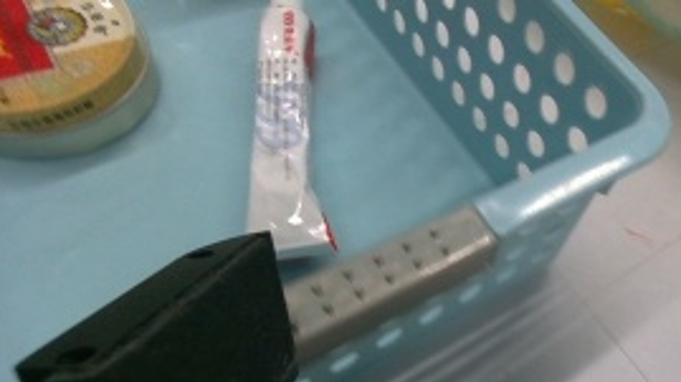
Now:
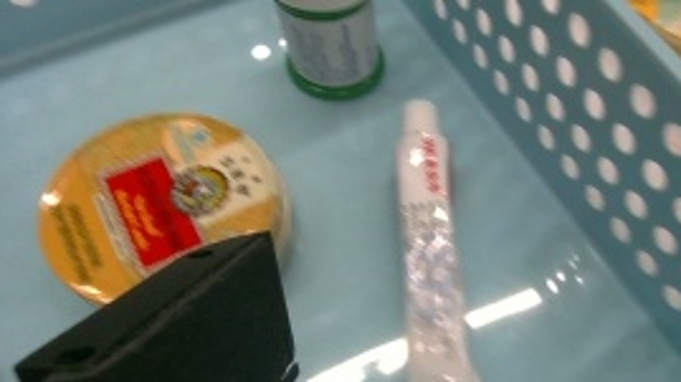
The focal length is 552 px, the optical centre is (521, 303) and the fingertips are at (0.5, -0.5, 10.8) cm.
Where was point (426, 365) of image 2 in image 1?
[266, 184]
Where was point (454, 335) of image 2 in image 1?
[296, 160]
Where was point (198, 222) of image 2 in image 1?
[52, 50]
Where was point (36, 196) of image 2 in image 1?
out of view
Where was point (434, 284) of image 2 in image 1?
[281, 121]
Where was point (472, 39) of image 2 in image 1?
out of view
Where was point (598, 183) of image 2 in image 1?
[438, 51]
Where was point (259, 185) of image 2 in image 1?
[117, 28]
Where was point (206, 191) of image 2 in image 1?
[63, 27]
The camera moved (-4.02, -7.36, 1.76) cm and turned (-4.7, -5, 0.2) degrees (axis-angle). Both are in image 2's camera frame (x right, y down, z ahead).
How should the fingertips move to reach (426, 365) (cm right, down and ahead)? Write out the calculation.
Same point in image 1: (266, 184)
Lens distortion: small
Without the rotation = (266, 184) rotated by (4.7, 5, -0.2) degrees = (317, 142)
Parallax in y = 142 - 365 = -223 px
Pixels from centre = 142 - 303 = -161 px
Depth = (focal length * move down - pixels from centre * move ahead) / parallax = (552 * (-7.36) - (-161) * 1.76) / (-223) = (-4062.72 - (-283.36)) / (-223) = -3779.36 / (-223) = 16.9 cm
Right of the camera = (x - centre x) * depth / focal length = (426 - 521) * 16.9 / 552 = -2.9 cm
Down from the camera = (y - centre y) * depth / focal length = (365 - 303) * 16.9 / 552 = 1.9 cm
Offset = (right, down, depth) - fingertips = (-2.9, 1.9, 16.9) - (0.5, -0.5, 10.8) = (-3.4, 2.4, 6.1) cm
Between the fingers? no
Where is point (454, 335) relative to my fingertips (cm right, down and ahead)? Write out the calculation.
Same point in image 1: (296, 160)
Lens distortion: small
Without the rotation = (296, 160) rotated by (4.7, 5, -0.2) degrees = (345, 117)
Parallax in y = 117 - 335 = -218 px
Pixels from centre = 117 - 303 = -186 px
Depth = (focal length * move down - pixels from centre * move ahead) / parallax = (552 * (-7.36) - (-186) * 1.76) / (-218) = (-4062.72 - (-327.36)) / (-218) = -3735.36 / (-218) = 17.1 cm
Right of the camera = (x - centre x) * depth / focal length = (454 - 521) * 17.1 / 552 = -2.1 cm
Down from the camera = (y - centre y) * depth / focal length = (335 - 303) * 17.1 / 552 = 1.0 cm
Offset = (right, down, depth) - fingertips = (-2.1, 1.0, 17.1) - (0.5, -0.5, 10.8) = (-2.6, 1.5, 6.3) cm
Between the fingers? no
